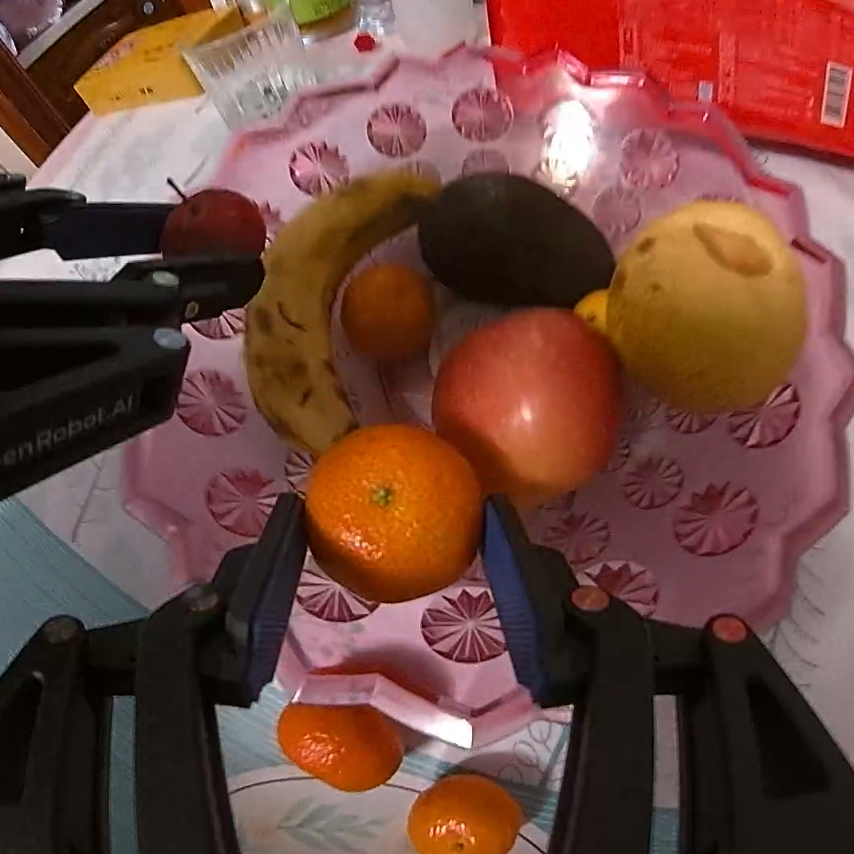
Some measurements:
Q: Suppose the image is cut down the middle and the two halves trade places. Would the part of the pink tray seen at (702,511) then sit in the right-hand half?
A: no
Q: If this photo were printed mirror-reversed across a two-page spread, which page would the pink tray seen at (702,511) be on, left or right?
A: left
